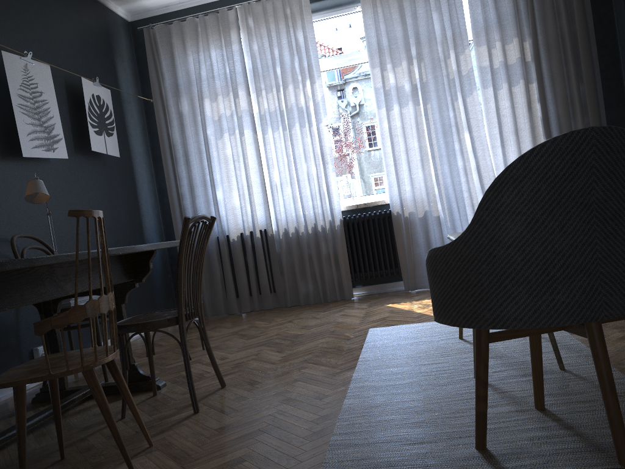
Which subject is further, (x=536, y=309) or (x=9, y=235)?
(x=9, y=235)

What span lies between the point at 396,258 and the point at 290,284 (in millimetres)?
992

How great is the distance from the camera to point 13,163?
11.2 ft

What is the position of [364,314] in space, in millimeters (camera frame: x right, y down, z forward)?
(379, 522, 3979)

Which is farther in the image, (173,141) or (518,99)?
(173,141)

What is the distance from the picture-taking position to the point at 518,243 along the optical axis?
1.31 metres

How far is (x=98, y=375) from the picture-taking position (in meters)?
3.27

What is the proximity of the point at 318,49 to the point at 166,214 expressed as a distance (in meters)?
2.17

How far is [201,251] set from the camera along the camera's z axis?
8.08 feet

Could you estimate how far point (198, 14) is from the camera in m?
4.96

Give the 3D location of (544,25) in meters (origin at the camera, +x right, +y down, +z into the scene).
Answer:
(1.91, -1.79, 4.46)

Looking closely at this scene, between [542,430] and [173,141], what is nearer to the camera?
[542,430]

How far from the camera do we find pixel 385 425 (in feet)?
5.84

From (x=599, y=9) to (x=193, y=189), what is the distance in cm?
385

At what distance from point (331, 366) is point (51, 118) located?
8.57 ft

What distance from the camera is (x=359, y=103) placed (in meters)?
5.15

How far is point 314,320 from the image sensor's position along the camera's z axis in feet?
13.3

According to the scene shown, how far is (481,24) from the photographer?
4545 millimetres

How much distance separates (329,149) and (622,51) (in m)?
2.56

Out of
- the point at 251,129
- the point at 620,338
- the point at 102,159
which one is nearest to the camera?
the point at 620,338

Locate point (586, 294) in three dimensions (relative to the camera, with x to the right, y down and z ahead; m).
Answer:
(0.65, 0.12, 1.29)

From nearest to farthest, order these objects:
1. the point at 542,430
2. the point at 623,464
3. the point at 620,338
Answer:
the point at 623,464, the point at 542,430, the point at 620,338

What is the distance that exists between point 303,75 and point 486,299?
12.5 feet
